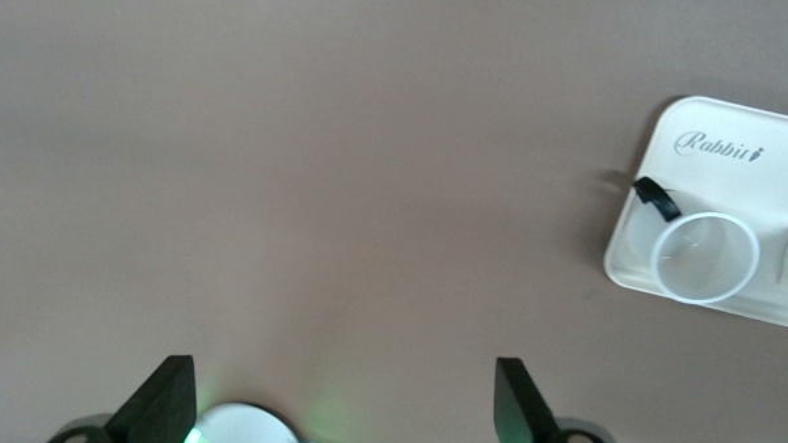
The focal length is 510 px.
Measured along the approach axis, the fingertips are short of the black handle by 13 inches.
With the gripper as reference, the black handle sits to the right.
